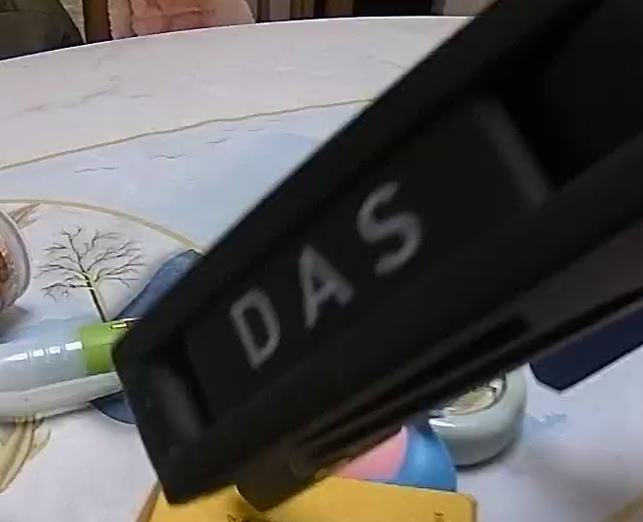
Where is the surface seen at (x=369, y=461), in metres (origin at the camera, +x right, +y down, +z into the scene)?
(0.011, 0.046, 0.164)

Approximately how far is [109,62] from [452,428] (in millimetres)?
379

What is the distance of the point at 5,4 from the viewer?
0.970 meters

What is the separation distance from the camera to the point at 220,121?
392mm

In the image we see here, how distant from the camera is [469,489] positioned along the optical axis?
19.3 centimetres

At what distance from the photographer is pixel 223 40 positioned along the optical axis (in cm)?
52.5

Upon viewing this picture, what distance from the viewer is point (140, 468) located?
0.625 ft

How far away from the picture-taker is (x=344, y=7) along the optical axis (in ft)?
3.814

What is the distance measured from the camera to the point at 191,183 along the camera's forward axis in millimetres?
329

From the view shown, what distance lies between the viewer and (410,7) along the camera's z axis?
3502 millimetres

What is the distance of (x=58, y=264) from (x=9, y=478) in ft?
0.348

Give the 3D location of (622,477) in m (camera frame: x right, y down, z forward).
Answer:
(0.091, 0.063, 0.201)

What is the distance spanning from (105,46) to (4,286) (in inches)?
13.15

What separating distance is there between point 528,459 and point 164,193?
196 mm

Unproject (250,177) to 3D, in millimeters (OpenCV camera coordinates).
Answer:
(-33, -39, 339)

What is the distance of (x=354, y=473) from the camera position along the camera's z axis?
162 mm
